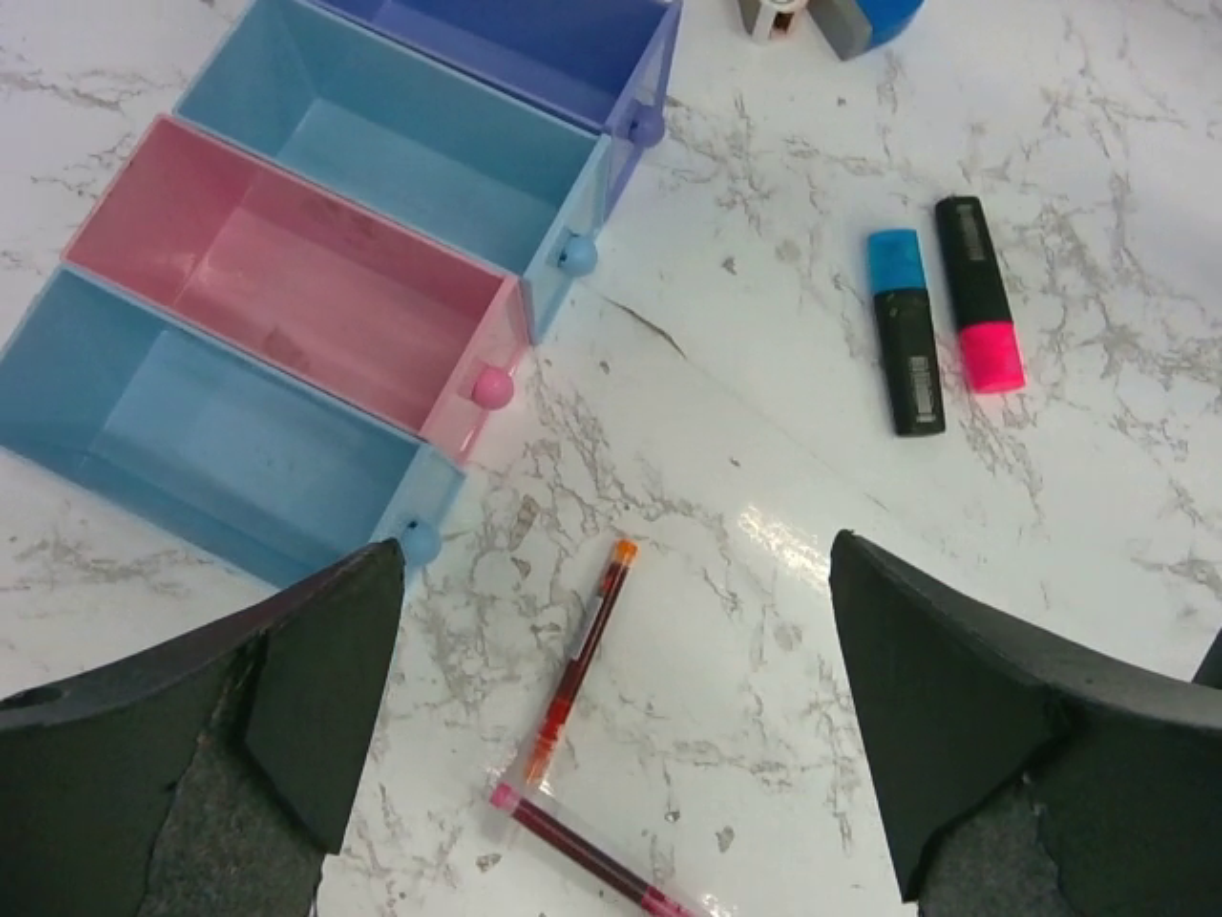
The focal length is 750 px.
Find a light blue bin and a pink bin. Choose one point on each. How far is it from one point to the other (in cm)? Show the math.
Light blue bin: pixel (235, 457), depth: about 35.1 cm
Pink bin: pixel (333, 295), depth: about 36.7 cm
Offset across the image: about 8.9 cm
Depth offset = 36.7 - 35.1 = 1.6 cm
Distance = sqrt(offset across the image^2 + depth offset^2) = sqrt(8.9^2 + 1.6^2) = 9.0 cm
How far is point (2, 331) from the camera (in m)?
0.358
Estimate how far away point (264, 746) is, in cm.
9.3
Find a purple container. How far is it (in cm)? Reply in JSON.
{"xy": [587, 62], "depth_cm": 38.3}
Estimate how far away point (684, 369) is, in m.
0.372
